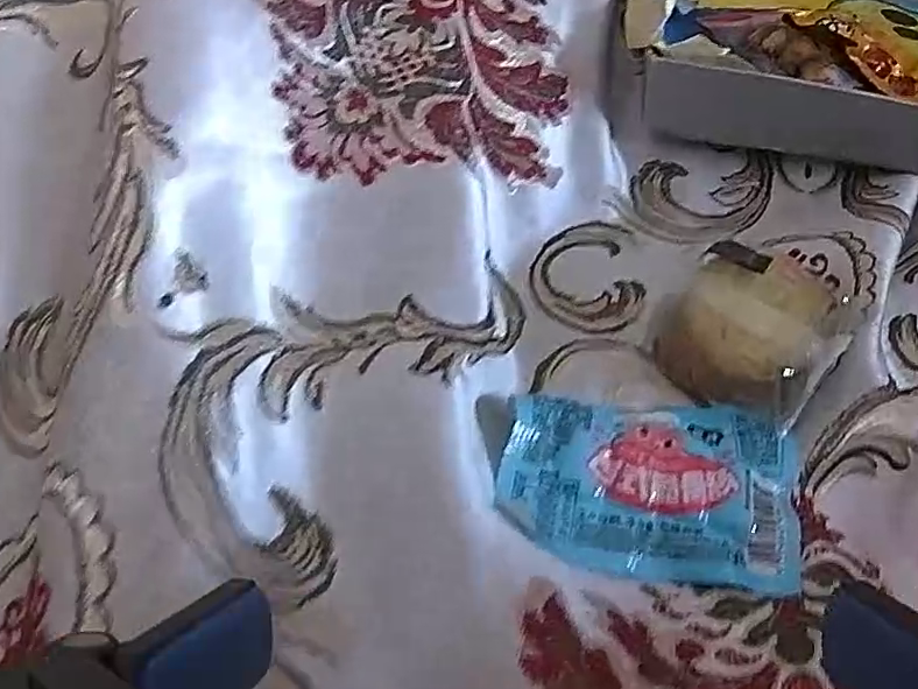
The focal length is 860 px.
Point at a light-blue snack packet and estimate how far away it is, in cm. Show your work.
Position in the image: (679, 492)
Edges: (496, 471), (793, 506)
Apparent size = √((793 - 496)² + (506 - 471)²) = 299 px
True size ≈ 8.9 cm
Depth = focal length · true size / apparent size = 860 · 8.9 / 299 = 25.6 cm
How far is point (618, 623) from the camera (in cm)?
21.7
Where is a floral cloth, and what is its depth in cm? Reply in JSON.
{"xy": [90, 250], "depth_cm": 22.1}
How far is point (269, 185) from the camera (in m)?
0.27
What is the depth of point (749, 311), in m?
0.27
